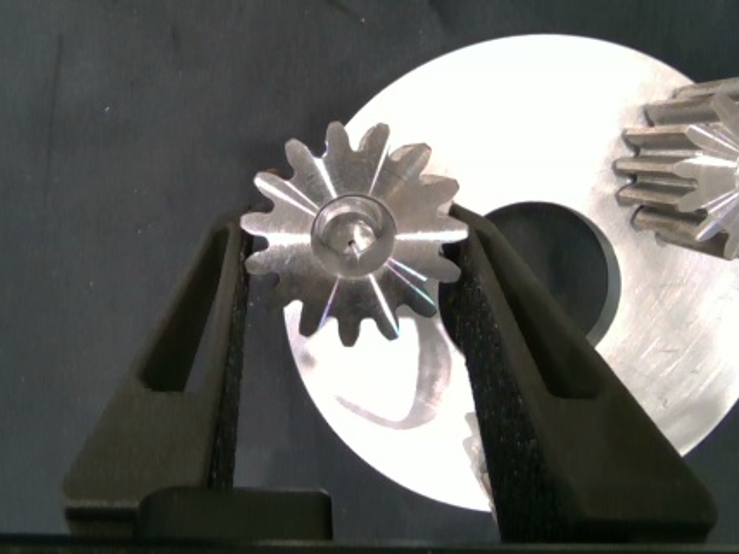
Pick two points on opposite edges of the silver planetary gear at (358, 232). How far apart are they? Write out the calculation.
True span ≈ 4.2 cm
Opposite edges: (285, 147), (429, 315)
Span in the image = √((429 − 285)² + (315 − 147)²) = 221 px
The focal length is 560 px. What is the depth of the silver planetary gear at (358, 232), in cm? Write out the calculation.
Depth = focal length × true span ÷ span in the image = 560 × 4.2 ÷ 221 = 10.6 cm
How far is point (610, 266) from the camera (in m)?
0.15
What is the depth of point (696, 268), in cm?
15.0
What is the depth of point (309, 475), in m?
0.17
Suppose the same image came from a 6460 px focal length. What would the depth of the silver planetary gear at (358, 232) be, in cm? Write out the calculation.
Depth = focal length × true span ÷ span in the image = 6460 × 4.2 ÷ 221 = 122.8 cm
